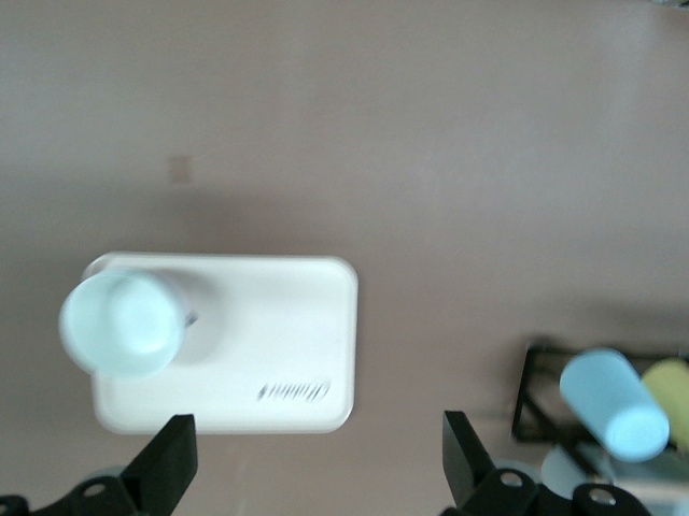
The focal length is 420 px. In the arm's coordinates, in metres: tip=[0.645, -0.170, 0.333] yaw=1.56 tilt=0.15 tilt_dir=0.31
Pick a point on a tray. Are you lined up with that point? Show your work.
Tray: pixel (280, 323)
Going straight down, the gripper lands at: (324, 250)
Gap right in the picture ≈ -0.056 m
Gap up in the picture ≈ -0.087 m
Picture right, in the arm's axes = (cos(yaw), sin(yaw)) = (cos(1.56), sin(1.56)) = (0.011, 1.000)
Picture up, in the arm's axes = (-sin(yaw), cos(yaw)) = (-1.000, 0.011)
Move = gap right * picture right + gap up * picture up = -0.056 * (0.011, 1.000) + (-0.087) * (-1.000, 0.011) = (0.086, -0.057) m
Goal = tip + move = (0.645, -0.170) + (0.086, -0.057) = (0.731, -0.227) m
Distance to move = sqrt(0.086^2 + (-0.057)^2) = 0.103 m
Lined up (within 0.02 m)? 0.103 >= 0.02, so no
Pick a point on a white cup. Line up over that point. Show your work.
White cup: pixel (121, 323)
Going straight down, the gripper lands at: (324, 250)
Gap right in the picture ≈ -0.232 m
Gap up in the picture ≈ -0.073 m
Picture right, in the arm's axes = (cos(yaw), sin(yaw)) = (cos(1.56), sin(1.56)) = (0.011, 1.000)
Picture up, in the arm's axes = (-sin(yaw), cos(yaw)) = (-1.000, 0.011)
Move = gap right * picture right + gap up * picture up = -0.232 * (0.011, 1.000) + (-0.073) * (-1.000, 0.011) = (0.070, -0.233) m
Goal = tip + move = (0.645, -0.170) + (0.070, -0.233) = (0.715, -0.403) m
Distance to move = sqrt(0.070^2 + (-0.233)^2) = 0.243 m
Lined up before the move (within 0.02 m)? 0.243 >= 0.02, so no
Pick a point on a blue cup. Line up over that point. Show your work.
Blue cup: pixel (614, 403)
Going straight down, the gripper lands at: (324, 250)
Gap right in the picture ≈ 0.268 m
Gap up in the picture ≈ -0.125 m
Picture right, in the arm's axes = (cos(yaw), sin(yaw)) = (cos(1.56), sin(1.56)) = (0.011, 1.000)
Picture up, in the arm's axes = (-sin(yaw), cos(yaw)) = (-1.000, 0.011)
Move = gap right * picture right + gap up * picture up = 0.268 * (0.011, 1.000) + (-0.125) * (-1.000, 0.011) = (0.128, 0.267) m
Goal = tip + move = (0.645, -0.170) + (0.128, 0.267) = (0.773, 0.097) m
Distance to move = sqrt(0.128^2 + 0.267^2) = 0.296 m
Lined up before the move (within 0.02 m)? 0.296 >= 0.02, so no
